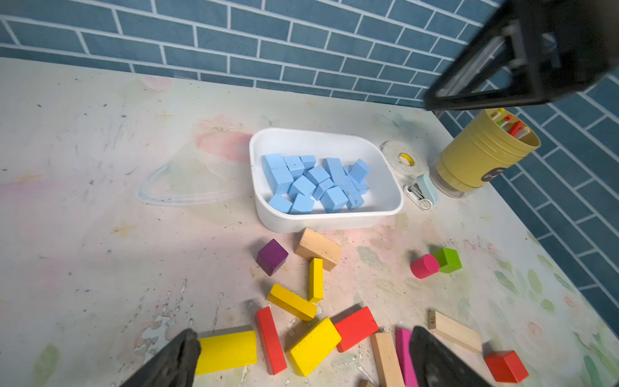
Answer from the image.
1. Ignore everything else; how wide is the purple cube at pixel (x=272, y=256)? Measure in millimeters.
36 mm
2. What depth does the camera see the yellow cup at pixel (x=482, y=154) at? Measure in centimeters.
41.5 cm
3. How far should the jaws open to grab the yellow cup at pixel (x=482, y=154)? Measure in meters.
0.109 m
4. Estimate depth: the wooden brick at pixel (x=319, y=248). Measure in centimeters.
30.2 cm
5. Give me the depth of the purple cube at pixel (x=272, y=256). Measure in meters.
0.277 m
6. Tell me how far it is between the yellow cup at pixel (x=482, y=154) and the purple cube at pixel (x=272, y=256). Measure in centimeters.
43.5 cm
